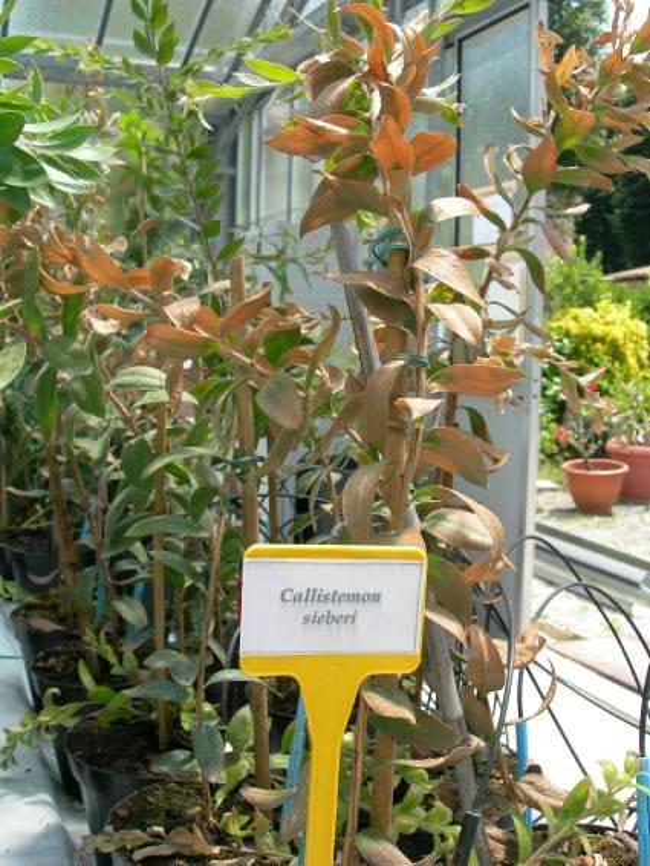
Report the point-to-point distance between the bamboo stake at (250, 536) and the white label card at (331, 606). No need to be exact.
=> 278 millimetres
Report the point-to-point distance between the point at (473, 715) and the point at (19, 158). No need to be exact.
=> 502 millimetres
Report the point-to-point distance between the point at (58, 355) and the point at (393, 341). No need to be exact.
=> 295 millimetres
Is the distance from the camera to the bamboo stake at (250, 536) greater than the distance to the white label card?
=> yes
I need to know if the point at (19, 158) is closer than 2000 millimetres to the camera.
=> yes
